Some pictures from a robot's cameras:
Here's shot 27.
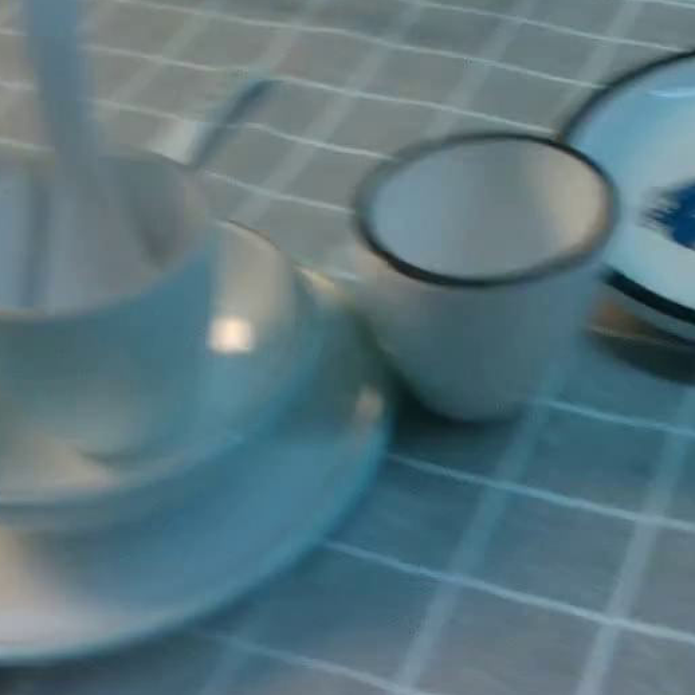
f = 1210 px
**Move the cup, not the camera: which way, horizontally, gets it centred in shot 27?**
left

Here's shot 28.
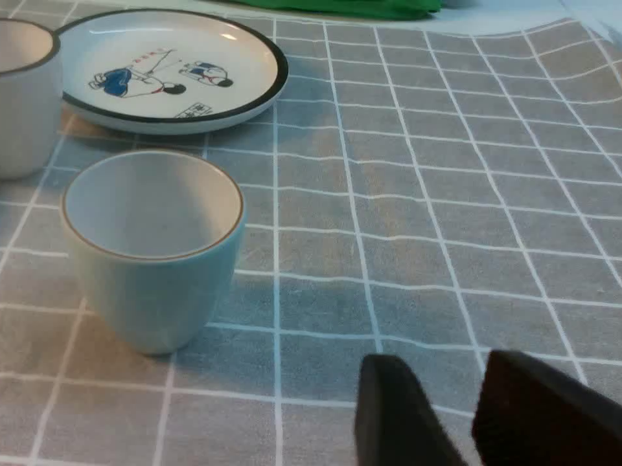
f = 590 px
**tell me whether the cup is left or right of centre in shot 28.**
left

